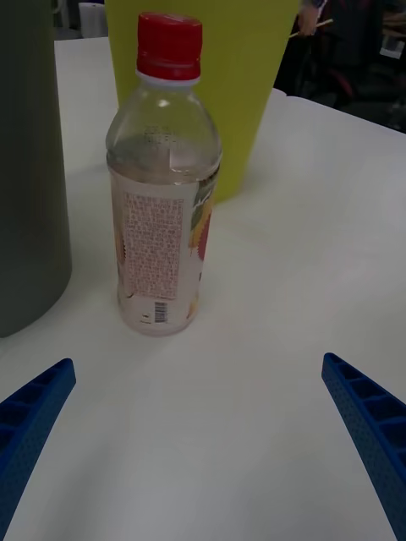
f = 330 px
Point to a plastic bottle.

(163,183)

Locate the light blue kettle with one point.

I'd need a view that shows the light blue kettle, and this one doesn't.

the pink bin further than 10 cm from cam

I can't answer that: there isn't a pink bin in the photo.

